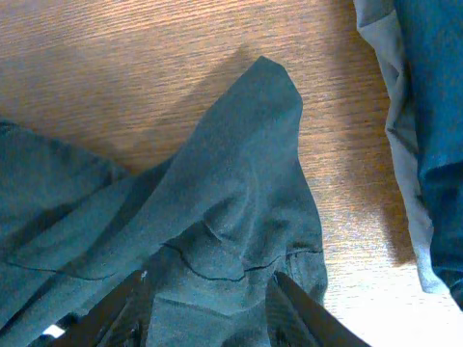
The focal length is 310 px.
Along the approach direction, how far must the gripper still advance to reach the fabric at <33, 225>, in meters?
0.11 meters forward.
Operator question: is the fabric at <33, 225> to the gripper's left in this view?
Yes
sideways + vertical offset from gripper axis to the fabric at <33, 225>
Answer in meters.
0.12 meters left; 0.05 meters down.
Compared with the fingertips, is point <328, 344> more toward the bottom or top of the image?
Bottom.
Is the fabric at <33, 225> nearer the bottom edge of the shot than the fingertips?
No.
